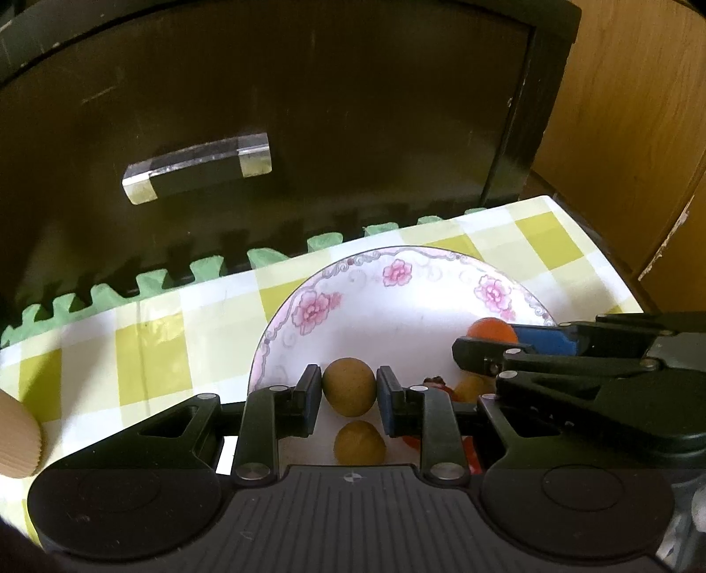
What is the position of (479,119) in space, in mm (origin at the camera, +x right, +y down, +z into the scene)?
(95, -133, 207)

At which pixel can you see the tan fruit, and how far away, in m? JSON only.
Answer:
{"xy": [349, 387], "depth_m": 0.143}

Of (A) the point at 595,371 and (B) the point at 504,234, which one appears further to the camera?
(B) the point at 504,234

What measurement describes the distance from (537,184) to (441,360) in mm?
785

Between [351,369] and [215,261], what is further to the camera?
[215,261]

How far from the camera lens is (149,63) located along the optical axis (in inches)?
4.52

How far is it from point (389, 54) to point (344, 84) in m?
0.034

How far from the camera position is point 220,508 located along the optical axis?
0.159 feet

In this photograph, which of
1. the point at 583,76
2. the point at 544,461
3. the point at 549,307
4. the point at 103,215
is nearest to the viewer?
the point at 544,461

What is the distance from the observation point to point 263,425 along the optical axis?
81 millimetres

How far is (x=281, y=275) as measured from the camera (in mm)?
229

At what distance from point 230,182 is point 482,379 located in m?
0.192

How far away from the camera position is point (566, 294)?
231 millimetres

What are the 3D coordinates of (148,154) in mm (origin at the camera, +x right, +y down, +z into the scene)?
(-122, -86, 156)

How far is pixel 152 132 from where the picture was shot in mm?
147

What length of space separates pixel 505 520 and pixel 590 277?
11.07 inches

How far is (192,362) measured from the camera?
18.7 centimetres

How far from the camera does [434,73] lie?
0.171 m
